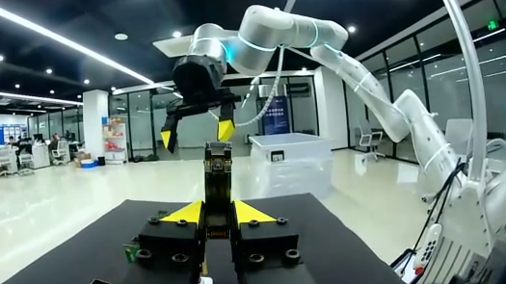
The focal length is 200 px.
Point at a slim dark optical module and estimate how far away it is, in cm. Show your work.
Pixel: (219, 172)
Edge pixels: (204, 190), (230, 190)
Apparent span = 230 - 204 = 26 px
True span ≈ 1.4 cm
Distance from the camera = focal length × true span / apparent span = 200 × 1.4 / 26 = 10.8 cm
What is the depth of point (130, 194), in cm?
293.1
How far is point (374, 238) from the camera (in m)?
1.17
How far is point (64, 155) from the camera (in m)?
4.83
